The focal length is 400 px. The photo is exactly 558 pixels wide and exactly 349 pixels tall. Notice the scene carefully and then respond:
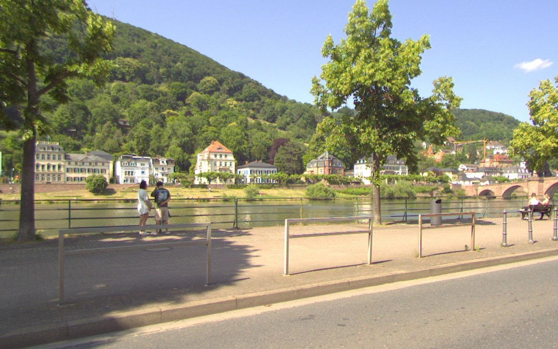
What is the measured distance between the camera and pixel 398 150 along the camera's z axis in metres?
15.4

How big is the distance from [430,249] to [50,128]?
9553mm

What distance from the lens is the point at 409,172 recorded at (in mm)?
16244

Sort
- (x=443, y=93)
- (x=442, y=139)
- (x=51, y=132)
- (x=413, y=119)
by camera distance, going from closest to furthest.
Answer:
1. (x=51, y=132)
2. (x=443, y=93)
3. (x=413, y=119)
4. (x=442, y=139)

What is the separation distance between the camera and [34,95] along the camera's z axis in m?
10.4

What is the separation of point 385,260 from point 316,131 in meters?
10.3

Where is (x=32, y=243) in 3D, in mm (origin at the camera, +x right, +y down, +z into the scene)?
(-6164, 1657, 9614)

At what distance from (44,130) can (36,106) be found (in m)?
1.12

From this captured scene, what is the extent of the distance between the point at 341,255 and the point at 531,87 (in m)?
18.6

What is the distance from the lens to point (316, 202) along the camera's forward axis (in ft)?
51.5

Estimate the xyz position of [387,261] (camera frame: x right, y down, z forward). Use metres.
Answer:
(2.13, 1.63, 7.88)

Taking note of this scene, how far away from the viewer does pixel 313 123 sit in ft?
57.3

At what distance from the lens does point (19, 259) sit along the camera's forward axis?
7598 mm

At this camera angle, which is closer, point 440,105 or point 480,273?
point 480,273

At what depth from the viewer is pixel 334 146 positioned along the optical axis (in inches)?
656

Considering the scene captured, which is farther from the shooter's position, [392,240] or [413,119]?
[413,119]

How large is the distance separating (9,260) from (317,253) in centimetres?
623

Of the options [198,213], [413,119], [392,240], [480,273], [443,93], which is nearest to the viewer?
[480,273]

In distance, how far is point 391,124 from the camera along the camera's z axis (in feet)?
53.0

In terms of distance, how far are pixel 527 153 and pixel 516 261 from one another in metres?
17.3

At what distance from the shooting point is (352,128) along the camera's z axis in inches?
604

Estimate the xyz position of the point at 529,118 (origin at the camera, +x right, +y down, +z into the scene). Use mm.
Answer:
(13247, -2848, 21871)
